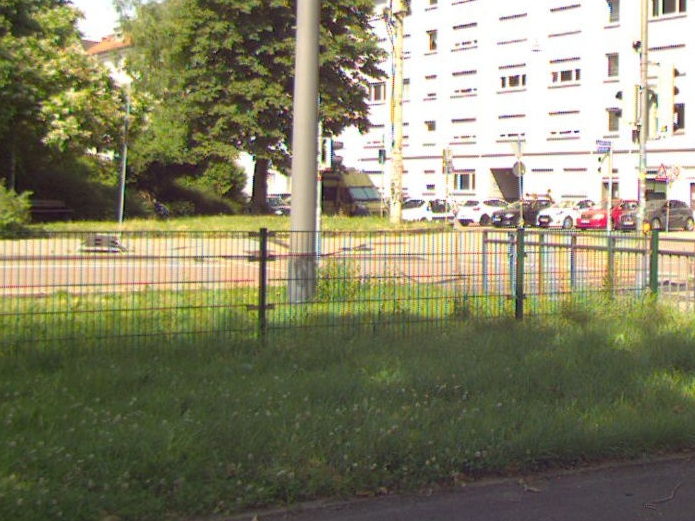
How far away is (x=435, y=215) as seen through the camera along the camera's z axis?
38.1 meters

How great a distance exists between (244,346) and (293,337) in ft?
1.62

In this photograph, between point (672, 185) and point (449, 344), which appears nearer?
point (449, 344)

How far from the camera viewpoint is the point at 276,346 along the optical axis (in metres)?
8.39

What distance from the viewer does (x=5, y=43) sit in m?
31.3

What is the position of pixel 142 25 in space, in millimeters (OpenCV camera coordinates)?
(-10587, -11890, 52472)

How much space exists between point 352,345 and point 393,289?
17.1ft

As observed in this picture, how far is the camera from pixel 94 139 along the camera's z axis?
3525 cm

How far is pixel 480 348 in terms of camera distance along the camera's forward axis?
8.14m

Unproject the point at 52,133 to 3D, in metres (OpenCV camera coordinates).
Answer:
(-9.08, -3.87, 31.85)

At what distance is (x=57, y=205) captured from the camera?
1380 inches

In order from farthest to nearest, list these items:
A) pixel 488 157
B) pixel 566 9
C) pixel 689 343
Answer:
pixel 488 157 > pixel 566 9 > pixel 689 343

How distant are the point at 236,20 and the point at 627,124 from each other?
28021mm

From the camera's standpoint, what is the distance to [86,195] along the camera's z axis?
35.9 m

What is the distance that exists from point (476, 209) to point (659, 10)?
1375 cm

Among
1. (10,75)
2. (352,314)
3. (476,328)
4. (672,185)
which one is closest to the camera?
(476,328)

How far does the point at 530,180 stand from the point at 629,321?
4831 centimetres

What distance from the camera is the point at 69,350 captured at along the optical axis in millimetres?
8227

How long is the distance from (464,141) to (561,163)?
26.7ft

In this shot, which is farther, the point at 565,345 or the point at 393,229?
the point at 393,229

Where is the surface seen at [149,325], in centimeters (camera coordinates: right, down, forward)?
(-177, 55, 933)

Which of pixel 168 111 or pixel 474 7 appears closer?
pixel 168 111

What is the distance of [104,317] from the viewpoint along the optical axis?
9962 millimetres
